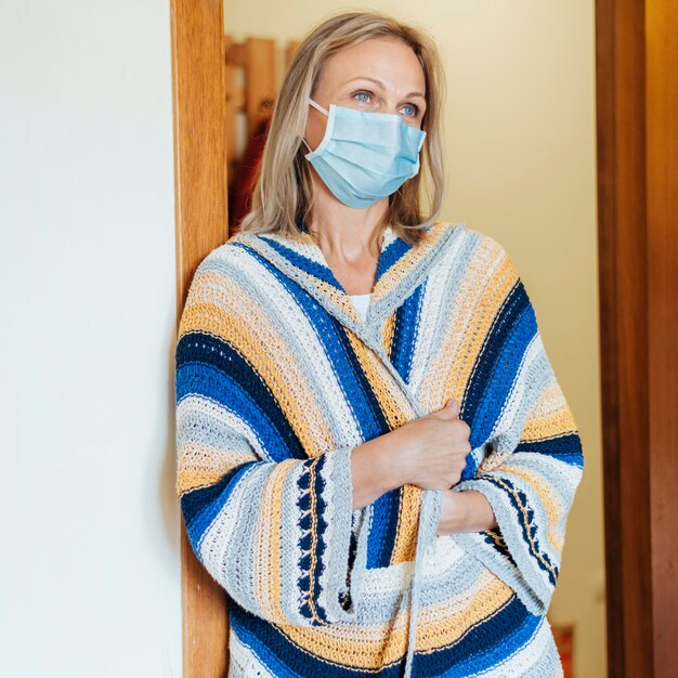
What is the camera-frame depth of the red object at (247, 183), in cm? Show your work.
Edge pixels: (261, 120), (232, 234)
Actual size parallel to the image plane ≈ 30.3 cm
Apparent size = √((261 − 232)² + (234 − 120)²) = 118 px
Focal length ≈ 840 px
Distance = focal length × actual size / apparent size = 840 × 30.3 / 118 = 215.7 cm
